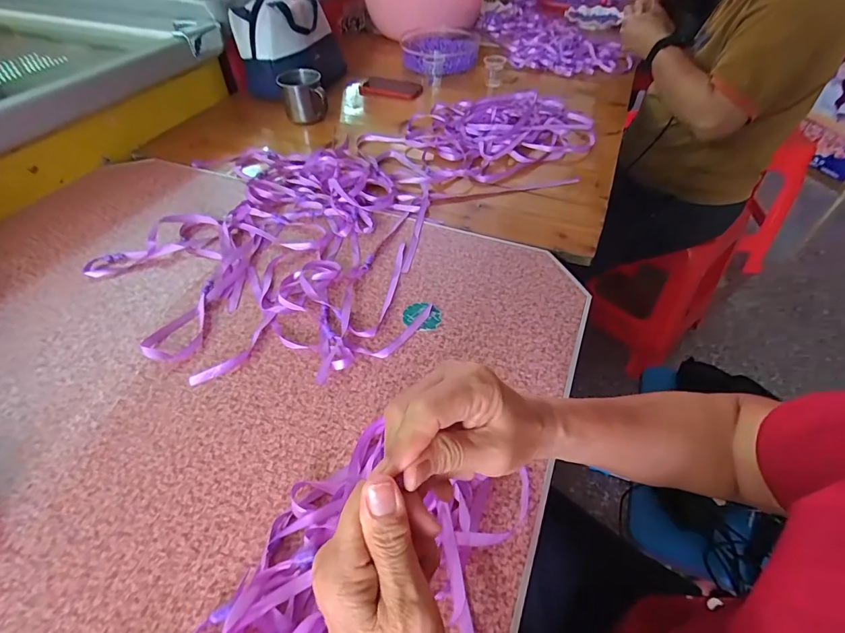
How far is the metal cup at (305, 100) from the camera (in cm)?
87.0
